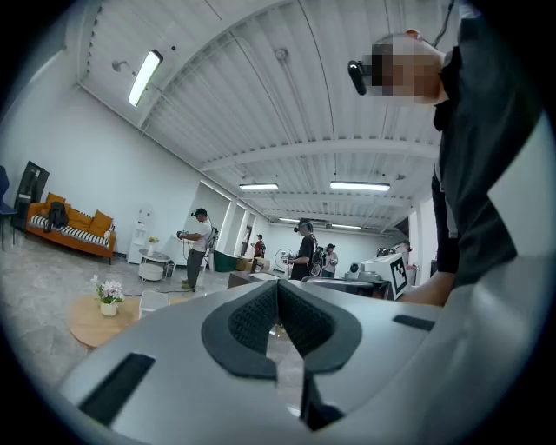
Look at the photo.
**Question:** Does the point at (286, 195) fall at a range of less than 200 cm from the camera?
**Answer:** no

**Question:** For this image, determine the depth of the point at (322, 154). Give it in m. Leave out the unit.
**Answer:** 2.223

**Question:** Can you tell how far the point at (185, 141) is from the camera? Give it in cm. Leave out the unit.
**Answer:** 243.8

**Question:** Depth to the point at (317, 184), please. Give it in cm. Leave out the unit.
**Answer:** 327.6

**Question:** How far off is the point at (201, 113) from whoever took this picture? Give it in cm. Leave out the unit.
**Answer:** 170.1

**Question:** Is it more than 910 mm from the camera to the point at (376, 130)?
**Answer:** yes

